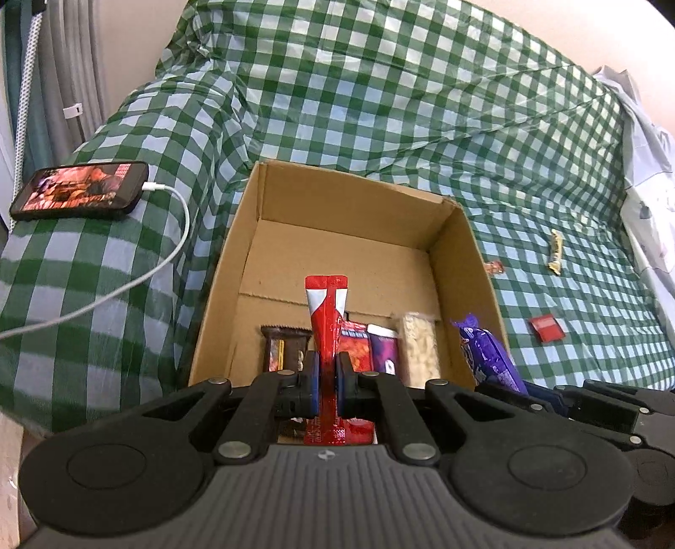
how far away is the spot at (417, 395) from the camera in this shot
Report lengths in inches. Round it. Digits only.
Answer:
4
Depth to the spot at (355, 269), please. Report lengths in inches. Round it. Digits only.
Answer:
17
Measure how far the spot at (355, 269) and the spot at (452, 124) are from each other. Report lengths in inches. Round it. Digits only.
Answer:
18
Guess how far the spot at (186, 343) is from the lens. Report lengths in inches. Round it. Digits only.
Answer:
13
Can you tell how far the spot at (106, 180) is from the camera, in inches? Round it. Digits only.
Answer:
9
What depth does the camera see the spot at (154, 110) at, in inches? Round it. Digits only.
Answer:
14
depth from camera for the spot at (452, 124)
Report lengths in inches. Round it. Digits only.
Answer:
24
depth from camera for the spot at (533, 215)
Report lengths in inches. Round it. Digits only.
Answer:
26
